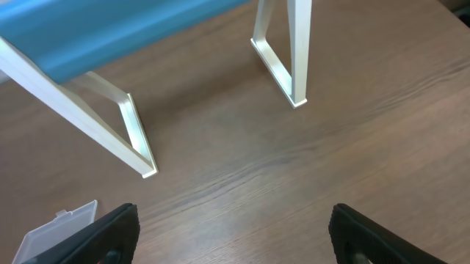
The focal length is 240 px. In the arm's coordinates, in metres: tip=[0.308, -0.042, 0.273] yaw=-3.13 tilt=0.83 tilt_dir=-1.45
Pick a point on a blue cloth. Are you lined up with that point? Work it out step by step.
Blue cloth: at (72, 34)
Going straight down, the gripper lands at: (256, 214)
Error right in the image: about -0.153 m
Error up in the image: about 0.145 m
Image right, in the arm's axes = (cos(yaw), sin(yaw)) = (cos(-3.13), sin(-3.13)) = (-1.000, -0.012)
Image up, in the arm's axes = (-sin(yaw), cos(yaw)) = (0.012, -1.000)
Move = error right * image right + error up * image up = -0.153 * (-1.000, -0.012) + 0.145 * (0.012, -1.000) = (0.155, -0.143) m
New position = tip + move = (0.308, -0.042) + (0.155, -0.143) = (0.463, -0.185) m
Length of the move = sqrt(0.155^2 + (-0.143)^2) = 0.211 m
Lined up (within 0.02 m)? 0.211 >= 0.02, so no
